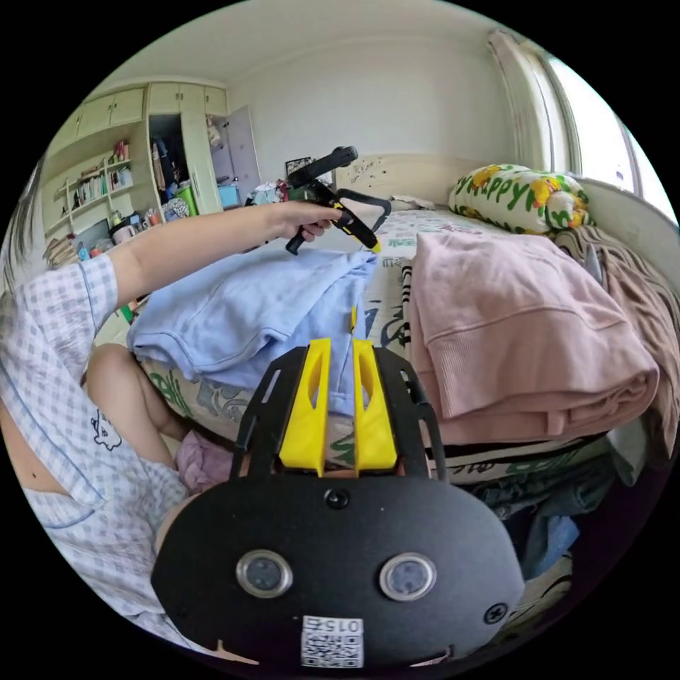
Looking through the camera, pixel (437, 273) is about 0.253 meters away.
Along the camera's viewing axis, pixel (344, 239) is 0.631 meters out.
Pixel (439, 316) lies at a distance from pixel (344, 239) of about 0.540 meters.
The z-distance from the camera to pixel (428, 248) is 0.320 meters.
